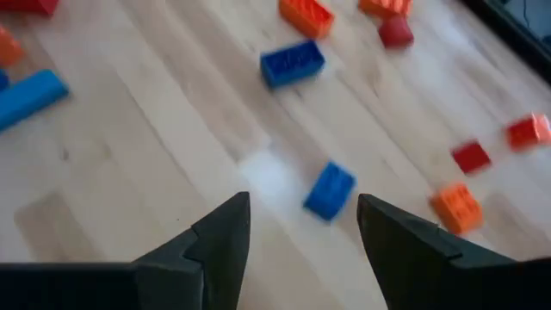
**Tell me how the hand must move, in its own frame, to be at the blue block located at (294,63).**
Right: 0.3 cm / up: 4.5 cm / forward: 21.6 cm.

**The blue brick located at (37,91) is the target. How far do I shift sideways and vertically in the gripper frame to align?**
Left: 23.4 cm / up: 2.3 cm.

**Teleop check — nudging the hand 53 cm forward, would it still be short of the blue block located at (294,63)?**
No.

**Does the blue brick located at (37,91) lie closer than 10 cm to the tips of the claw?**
No.

